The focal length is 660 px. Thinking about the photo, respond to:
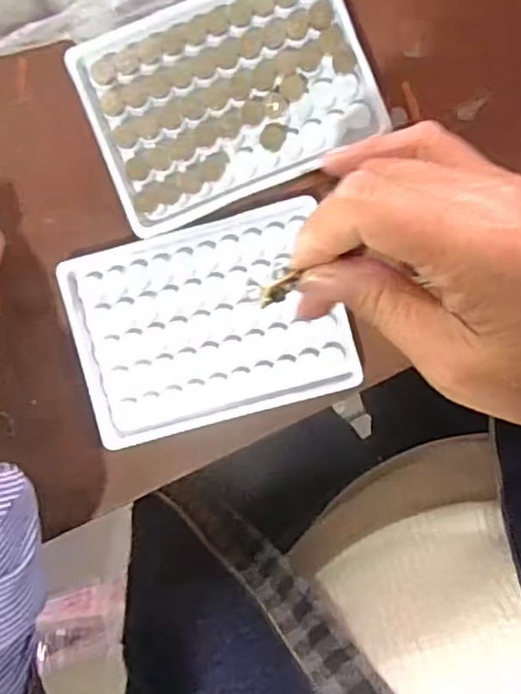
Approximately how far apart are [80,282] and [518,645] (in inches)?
9.89

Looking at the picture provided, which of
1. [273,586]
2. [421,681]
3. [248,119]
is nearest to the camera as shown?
[421,681]

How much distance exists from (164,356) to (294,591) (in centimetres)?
13.5

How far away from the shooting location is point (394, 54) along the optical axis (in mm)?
317

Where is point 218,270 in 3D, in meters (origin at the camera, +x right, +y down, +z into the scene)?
(-0.020, -0.037, 0.323)

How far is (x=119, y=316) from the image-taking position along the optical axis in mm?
327

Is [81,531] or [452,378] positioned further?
[81,531]

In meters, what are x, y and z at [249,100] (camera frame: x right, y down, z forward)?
(-0.005, -0.116, 0.308)

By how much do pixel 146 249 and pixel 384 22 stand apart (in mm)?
161

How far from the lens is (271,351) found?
322 millimetres

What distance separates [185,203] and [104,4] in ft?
0.297

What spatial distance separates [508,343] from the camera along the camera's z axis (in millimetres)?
205

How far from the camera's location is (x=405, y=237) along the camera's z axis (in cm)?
20.0

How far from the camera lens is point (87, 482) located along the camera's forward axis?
0.334m

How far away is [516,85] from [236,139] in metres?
0.141

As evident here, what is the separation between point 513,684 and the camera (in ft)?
0.791

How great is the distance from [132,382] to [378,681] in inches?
6.80

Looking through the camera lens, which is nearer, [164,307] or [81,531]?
[164,307]

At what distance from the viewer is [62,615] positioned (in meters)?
0.774

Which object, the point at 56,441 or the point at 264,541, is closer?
the point at 56,441

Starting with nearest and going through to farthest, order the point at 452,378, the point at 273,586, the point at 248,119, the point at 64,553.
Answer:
the point at 452,378
the point at 248,119
the point at 273,586
the point at 64,553

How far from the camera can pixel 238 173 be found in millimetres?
313

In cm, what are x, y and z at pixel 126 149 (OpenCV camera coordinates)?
(-6.3, -9.4, 31.3)
